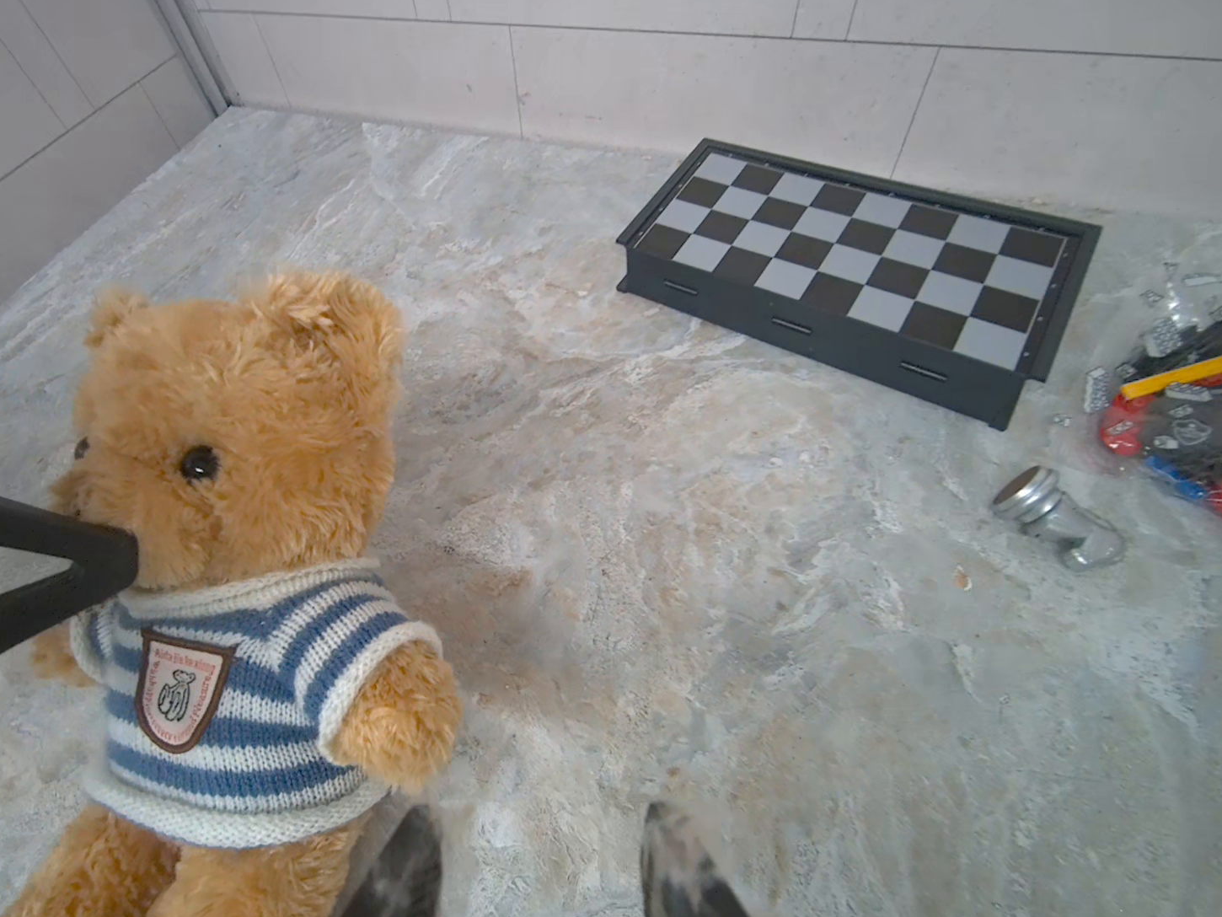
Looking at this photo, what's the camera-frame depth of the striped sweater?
0.192 metres
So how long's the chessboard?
0.247 metres
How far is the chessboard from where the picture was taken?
0.327 metres
